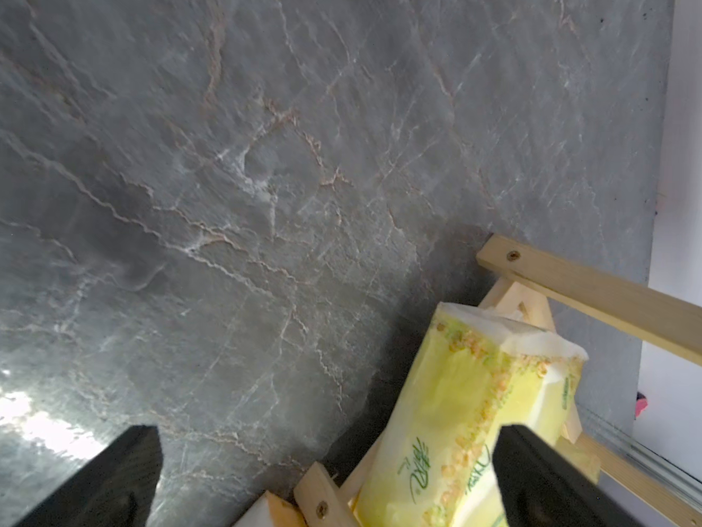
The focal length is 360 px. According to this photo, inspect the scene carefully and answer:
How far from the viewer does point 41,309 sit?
0.10 m

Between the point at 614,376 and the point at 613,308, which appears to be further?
the point at 614,376

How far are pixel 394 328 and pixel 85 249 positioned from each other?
0.15 m

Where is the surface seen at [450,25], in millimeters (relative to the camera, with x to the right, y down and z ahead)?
(43, -97, 154)

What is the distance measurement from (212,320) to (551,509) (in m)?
0.11

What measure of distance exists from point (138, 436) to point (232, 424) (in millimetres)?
76

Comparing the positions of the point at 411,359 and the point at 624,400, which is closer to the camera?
the point at 411,359

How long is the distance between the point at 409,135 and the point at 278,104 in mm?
65

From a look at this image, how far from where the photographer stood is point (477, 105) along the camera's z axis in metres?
0.18

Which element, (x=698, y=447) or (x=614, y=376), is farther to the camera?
(x=698, y=447)

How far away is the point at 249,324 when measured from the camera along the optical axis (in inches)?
5.72

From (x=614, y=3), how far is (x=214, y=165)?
0.26 meters

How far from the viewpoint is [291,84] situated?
4.78 inches

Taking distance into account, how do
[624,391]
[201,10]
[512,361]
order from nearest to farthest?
[201,10] → [512,361] → [624,391]

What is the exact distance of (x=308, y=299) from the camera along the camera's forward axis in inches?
6.27

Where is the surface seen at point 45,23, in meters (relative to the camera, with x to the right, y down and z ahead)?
(-0.077, -0.056, 0.080)

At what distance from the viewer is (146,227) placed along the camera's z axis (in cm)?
11.0

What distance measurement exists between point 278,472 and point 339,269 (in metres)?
0.10

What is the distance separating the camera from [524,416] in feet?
0.56

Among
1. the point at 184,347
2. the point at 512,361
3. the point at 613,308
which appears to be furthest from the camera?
the point at 613,308

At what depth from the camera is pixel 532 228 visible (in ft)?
0.83

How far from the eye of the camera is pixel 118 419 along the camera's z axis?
4.98 inches

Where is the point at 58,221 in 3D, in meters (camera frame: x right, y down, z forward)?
(-0.085, -0.011, 0.095)
